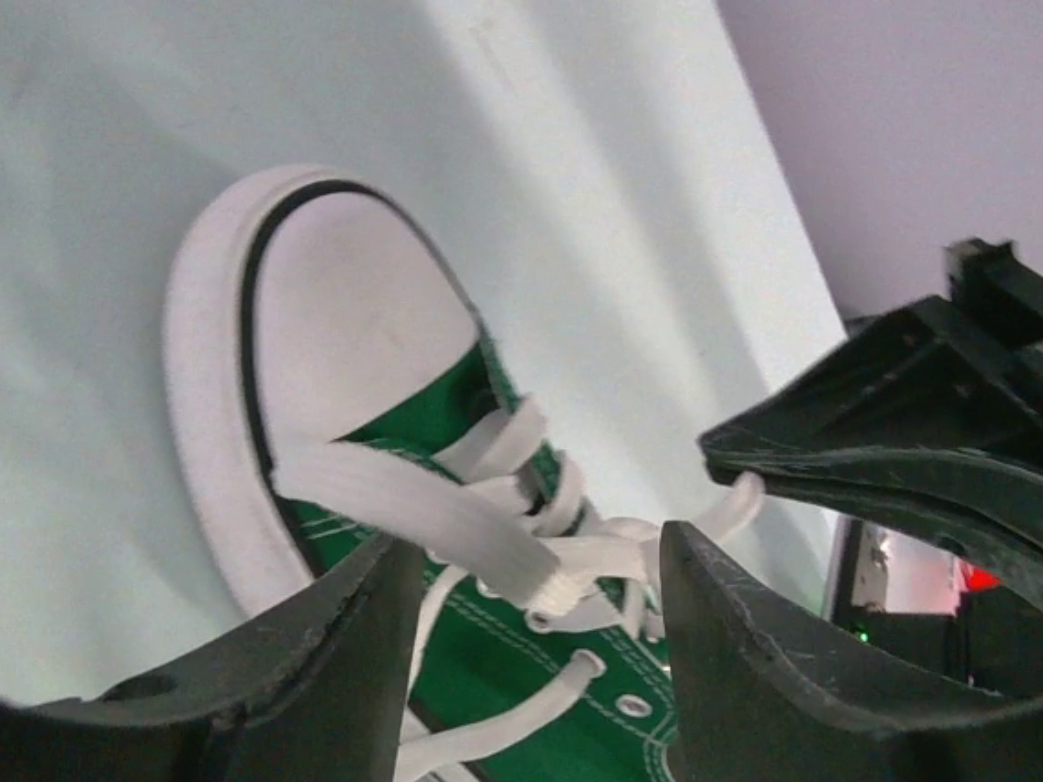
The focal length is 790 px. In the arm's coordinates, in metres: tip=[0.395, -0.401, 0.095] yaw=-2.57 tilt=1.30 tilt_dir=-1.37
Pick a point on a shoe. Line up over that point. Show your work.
Shoe: at (360, 430)
Spot straight below the gripper: (469, 540)
Offset right in the image ≈ -0.008 m
Offset up in the image ≈ 0.026 m
Image right, in the arm's axes = (cos(yaw), sin(yaw)) = (cos(-2.57), sin(-2.57)) = (-0.841, -0.541)
Image up, in the arm's axes = (-sin(yaw), cos(yaw)) = (0.541, -0.841)
Move = offset right · image right + offset up · image up = -0.008 · (-0.841, -0.541) + 0.026 · (0.541, -0.841) = (0.021, -0.018) m
Goal = tip + move = (0.395, -0.401) + (0.021, -0.018) = (0.416, -0.419) m
Length of the move = √(0.021² + (-0.018)²) = 0.028 m
Lined up before moving (within 0.02 m)? 0.028 ≥ 0.02, so no
